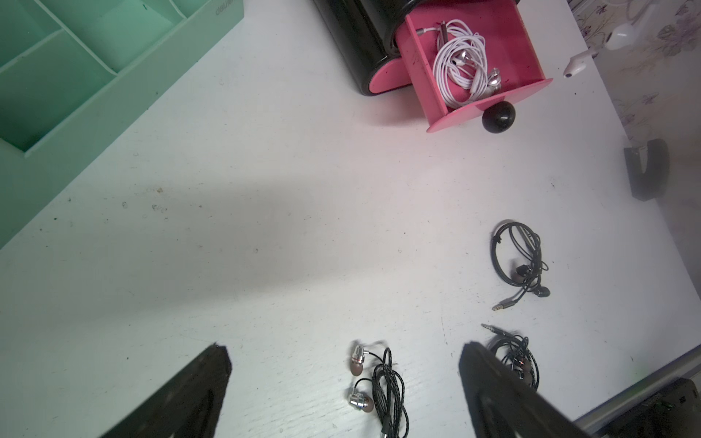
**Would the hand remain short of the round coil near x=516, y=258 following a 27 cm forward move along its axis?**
no

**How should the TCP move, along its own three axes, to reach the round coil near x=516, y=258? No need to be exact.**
right: 23 cm, down: 11 cm, forward: 21 cm

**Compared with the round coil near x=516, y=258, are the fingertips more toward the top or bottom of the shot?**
bottom

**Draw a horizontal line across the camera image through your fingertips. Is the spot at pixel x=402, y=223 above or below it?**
above

